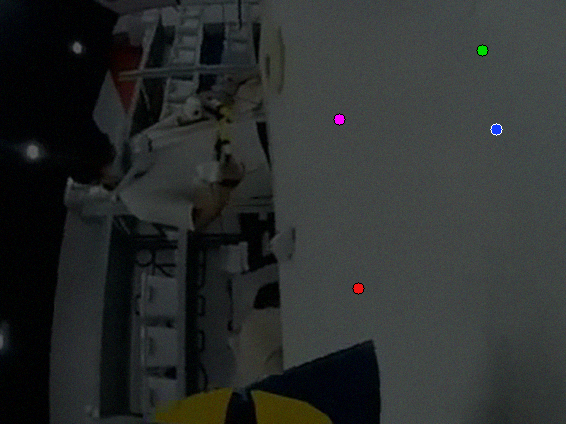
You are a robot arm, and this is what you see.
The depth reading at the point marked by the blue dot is 12.7 cm.
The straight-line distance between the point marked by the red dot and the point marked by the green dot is 19.1 cm.
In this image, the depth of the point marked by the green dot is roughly 12.8 cm.
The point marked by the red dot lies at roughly 25.6 cm from the camera.
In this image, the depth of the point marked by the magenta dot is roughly 30.8 cm.
